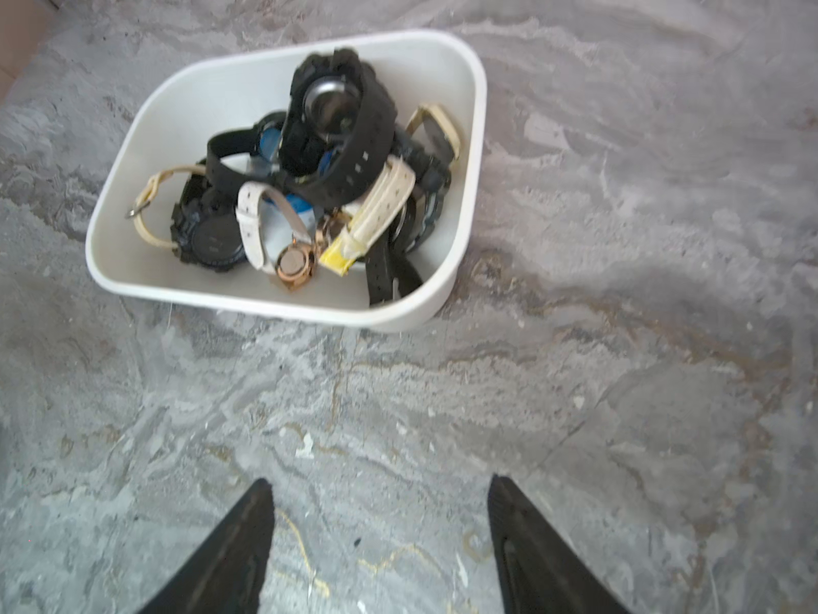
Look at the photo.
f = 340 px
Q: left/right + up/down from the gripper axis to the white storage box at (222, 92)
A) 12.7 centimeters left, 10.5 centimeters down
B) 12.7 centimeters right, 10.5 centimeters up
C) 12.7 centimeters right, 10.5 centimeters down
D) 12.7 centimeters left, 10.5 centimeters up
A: D
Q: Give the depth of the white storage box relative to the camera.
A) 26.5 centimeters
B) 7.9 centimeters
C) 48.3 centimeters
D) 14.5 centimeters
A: A
